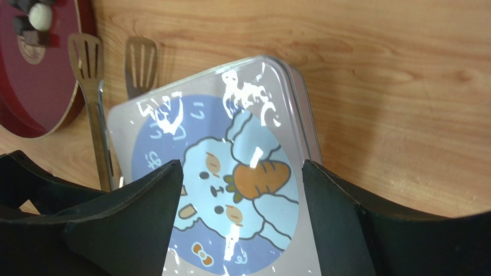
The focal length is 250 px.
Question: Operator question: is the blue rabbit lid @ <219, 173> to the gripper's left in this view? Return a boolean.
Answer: True

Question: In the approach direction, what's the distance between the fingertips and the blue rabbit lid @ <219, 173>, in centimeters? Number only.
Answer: 2.5

